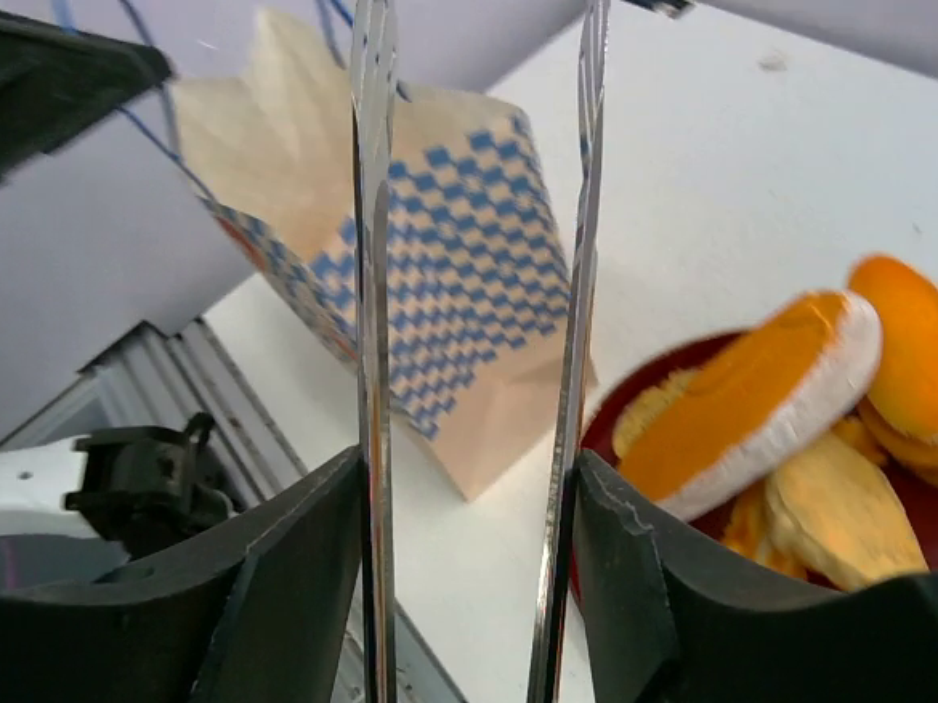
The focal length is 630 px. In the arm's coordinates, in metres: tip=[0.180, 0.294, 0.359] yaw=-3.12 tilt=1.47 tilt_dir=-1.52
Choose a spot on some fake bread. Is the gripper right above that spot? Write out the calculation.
Fake bread: at (786, 381)
Spot straight below the gripper: (625, 682)
Error right in the image ~ 0.119 m
Error up in the image ~ 0.132 m
Image right, in the arm's axes = (cos(yaw), sin(yaw)) = (cos(-3.12), sin(-3.12)) = (-1.000, -0.022)
Image up, in the arm's axes = (-sin(yaw), cos(yaw)) = (0.022, -1.000)
Move = error right * image right + error up * image up = 0.119 * (-1.000, -0.022) + 0.132 * (0.022, -1.000) = (-0.116, -0.135) m
New position = tip + move = (0.180, 0.294) + (-0.116, -0.135) = (0.064, 0.159) m
Distance to move = sqrt((-0.116)**2 + (-0.135)**2) = 0.178 m
Lined up (within 0.02 m)? 0.178 >= 0.02, so no
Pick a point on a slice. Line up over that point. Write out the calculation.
Slice: at (929, 389)
Spot straight below the gripper: (625, 682)
Error right in the image ~ 0.188 m
Error up in the image ~ 0.118 m
Image right, in the arm's axes = (cos(yaw), sin(yaw)) = (cos(-3.12), sin(-3.12)) = (-1.000, -0.022)
Image up, in the arm's axes = (-sin(yaw), cos(yaw)) = (0.022, -1.000)
Move = error right * image right + error up * image up = 0.188 * (-1.000, -0.022) + 0.118 * (0.022, -1.000) = (-0.185, -0.122) m
New position = tip + move = (0.180, 0.294) + (-0.185, -0.122) = (-0.005, 0.172) m
Distance to move = sqrt((-0.185)**2 + (-0.122)**2) = 0.222 m
Lined up to begin with (within 0.02 m)? 0.222 >= 0.02, so no
